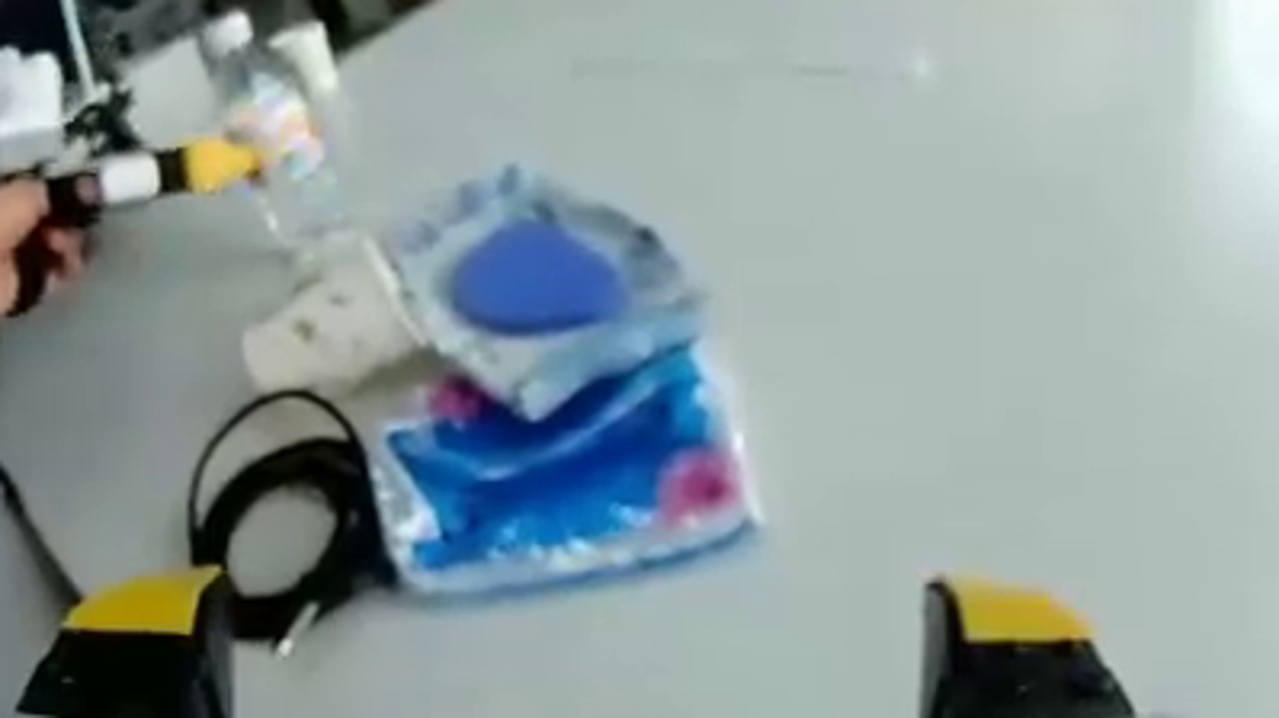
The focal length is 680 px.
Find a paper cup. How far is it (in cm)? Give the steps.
Pixel: (338, 331)
Edges: (304, 291), (352, 381)
Apparent size = √((352 - 304)² + (381 - 291)²) = 102 px
True size ≈ 4.9 cm
Depth = focal length × true size / apparent size = 680 × 4.9 / 102 = 32.7 cm
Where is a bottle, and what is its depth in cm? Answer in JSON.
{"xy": [267, 116], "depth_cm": 39.7}
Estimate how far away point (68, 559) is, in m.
0.28
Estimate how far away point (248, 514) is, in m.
0.29
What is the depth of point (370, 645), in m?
0.22
